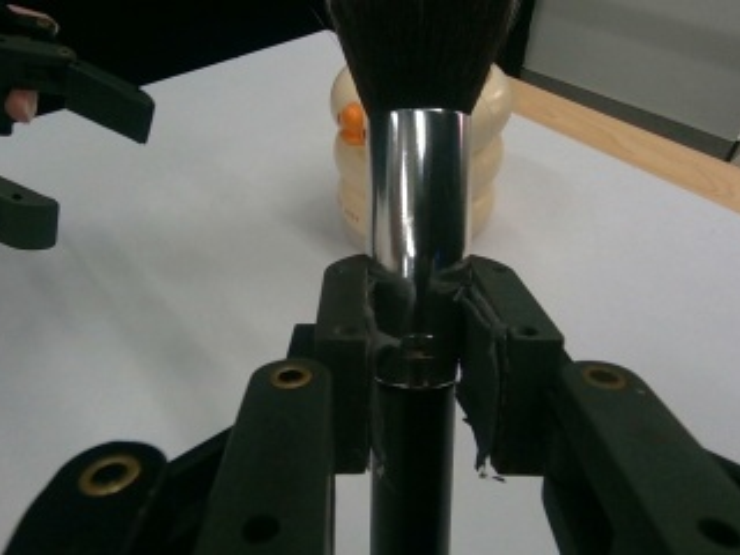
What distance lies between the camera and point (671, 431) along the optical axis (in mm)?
60

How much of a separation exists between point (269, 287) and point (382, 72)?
0.23 metres

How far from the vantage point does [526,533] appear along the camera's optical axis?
7.97 inches

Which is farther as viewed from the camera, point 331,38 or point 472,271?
point 331,38

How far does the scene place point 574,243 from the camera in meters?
0.32

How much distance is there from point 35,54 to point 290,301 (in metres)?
0.17

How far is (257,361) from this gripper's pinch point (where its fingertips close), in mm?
172

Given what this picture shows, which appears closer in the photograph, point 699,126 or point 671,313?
point 671,313

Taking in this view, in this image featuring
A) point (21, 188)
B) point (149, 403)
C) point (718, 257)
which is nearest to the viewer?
point (21, 188)

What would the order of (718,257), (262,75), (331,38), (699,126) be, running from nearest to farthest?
(718,257) < (262,75) < (331,38) < (699,126)

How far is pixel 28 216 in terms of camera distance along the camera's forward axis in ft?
0.56

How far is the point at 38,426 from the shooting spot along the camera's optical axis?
0.789 ft

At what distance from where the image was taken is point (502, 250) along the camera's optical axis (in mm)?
320

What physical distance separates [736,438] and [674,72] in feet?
5.23

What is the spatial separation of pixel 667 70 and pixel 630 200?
143.9 cm

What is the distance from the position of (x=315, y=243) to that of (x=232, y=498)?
0.934 ft

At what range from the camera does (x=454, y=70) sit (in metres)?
0.08

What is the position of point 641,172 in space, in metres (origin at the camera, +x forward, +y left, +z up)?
(0.379, -0.206, 0.080)

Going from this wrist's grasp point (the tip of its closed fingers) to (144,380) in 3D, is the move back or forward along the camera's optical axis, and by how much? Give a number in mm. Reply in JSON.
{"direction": "forward", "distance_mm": 146}

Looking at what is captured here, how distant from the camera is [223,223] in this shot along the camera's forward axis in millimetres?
347

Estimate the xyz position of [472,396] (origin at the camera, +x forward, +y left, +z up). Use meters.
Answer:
(0.088, -0.018, -0.021)

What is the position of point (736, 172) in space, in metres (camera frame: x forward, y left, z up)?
(0.409, -0.300, 0.086)

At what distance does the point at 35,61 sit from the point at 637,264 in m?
0.34

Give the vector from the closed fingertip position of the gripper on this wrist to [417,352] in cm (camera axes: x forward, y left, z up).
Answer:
(-2.1, 0.0, -0.7)

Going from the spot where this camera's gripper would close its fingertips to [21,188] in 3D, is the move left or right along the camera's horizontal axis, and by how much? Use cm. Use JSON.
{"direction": "left", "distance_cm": 12.8}

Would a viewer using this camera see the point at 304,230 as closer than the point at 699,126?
Yes

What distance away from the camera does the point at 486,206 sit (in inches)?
12.24
